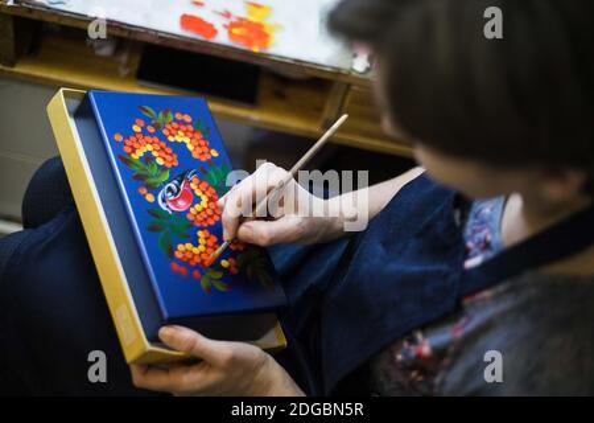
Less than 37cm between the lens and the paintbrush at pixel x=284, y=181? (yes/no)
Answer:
No.
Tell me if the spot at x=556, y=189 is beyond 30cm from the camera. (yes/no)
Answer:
Yes.
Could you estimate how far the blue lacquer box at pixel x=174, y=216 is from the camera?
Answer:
The camera is 84.5cm from the blue lacquer box at pixel x=174, y=216.
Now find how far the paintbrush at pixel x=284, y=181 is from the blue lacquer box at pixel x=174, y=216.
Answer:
About 10.4cm, straight-line.
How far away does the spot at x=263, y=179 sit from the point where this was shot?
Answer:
Close to 84.8cm.
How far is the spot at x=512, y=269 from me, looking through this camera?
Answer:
Roughly 75.0cm from the viewpoint.
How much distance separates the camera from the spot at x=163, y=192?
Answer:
Depth: 85.4cm.
